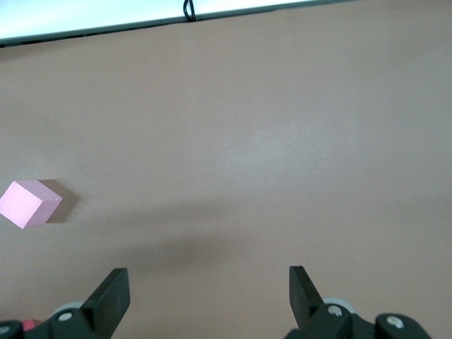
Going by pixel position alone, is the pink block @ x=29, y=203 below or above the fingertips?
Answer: Above.
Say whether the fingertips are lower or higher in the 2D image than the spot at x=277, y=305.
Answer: Higher.
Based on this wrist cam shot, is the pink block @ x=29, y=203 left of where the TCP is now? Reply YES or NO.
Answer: YES.
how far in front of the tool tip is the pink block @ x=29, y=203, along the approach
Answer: 0.302 m.
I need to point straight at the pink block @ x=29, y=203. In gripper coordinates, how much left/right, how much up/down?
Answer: 0.326 m to the left and 0.031 m down.
